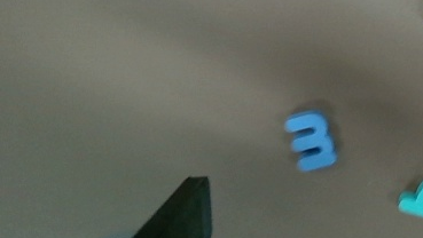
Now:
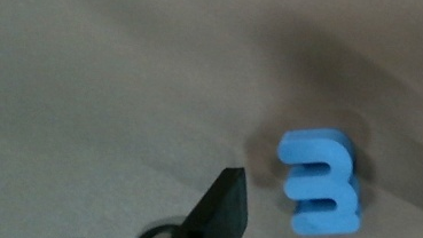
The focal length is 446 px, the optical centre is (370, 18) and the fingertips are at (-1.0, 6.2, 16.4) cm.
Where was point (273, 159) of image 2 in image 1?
[283, 131]
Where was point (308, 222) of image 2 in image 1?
[306, 163]
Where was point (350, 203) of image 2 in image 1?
[328, 147]
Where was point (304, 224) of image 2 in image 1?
[303, 165]
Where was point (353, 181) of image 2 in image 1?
[328, 135]
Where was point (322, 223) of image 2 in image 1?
[314, 162]
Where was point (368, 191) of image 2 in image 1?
[339, 140]
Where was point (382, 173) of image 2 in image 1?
[344, 128]
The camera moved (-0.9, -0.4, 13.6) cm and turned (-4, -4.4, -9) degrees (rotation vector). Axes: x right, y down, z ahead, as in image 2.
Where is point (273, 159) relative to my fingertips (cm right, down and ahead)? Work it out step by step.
Same point in image 1: (283, 131)
Lens distortion: small
With the camera's turn undone = (283, 131) rotated by (4, 4.4, 9) degrees = (305, 85)
Disparity in y = 85 − 159 = -74 px
Pixels from centre = 85 − 18 = 67 px
Depth = (focal length × move down − pixels from centre × move ahead) / disparity = (446 × (-0.4) − 67 × 13.6) / (-74) = (-178.4 − 911.2) / (-74) = -1089.6 / (-74) = 14.7 cm
Right of the camera = (x − centre x) × depth / focal length = (273 − 370) × 14.7 / 446 = -3.2 cm
Down from the camera = (y − centre y) × depth / focal length = (159 − 18) × 14.7 / 446 = 4.6 cm
From the fingertips = (right, down, depth) − fingertips = (-3.2, 4.6, 14.7) − (-1.0, 6.2, 16.4) = (-2.2, -1.6, -1.7) cm
Would closing now pinch that exact spot? maybe
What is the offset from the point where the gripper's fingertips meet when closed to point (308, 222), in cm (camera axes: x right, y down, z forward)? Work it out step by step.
Same point in image 1: (306, 163)
Lens distortion: small
With the camera's turn undone = (306, 163) rotated by (4, 4.4, 9) degrees = (323, 119)
Disparity in y = 119 − 222 = -103 px
Pixels from centre = 119 − 18 = 101 px
Depth = (focal length × move down − pixels from centre × move ahead) / disparity = (446 × (-0.4) − 101 × 13.6) / (-103) = (-178.4 − 1373.6) / (-103) = -1552 / (-103) = 15.1 cm
Right of the camera = (x − centre x) × depth / focal length = (308 − 370) × 15.1 / 446 = -2.1 cm
Down from the camera = (y − centre y) × depth / focal length = (222 − 18) × 15.1 / 446 = 6.9 cm
From the fingertips = (right, down, depth) − fingertips = (-2.1, 6.9, 15.1) − (-1.0, 6.2, 16.4) = (-1.1, 0.7, -1.3) cm
Would closing now pinch that exact spot? yes
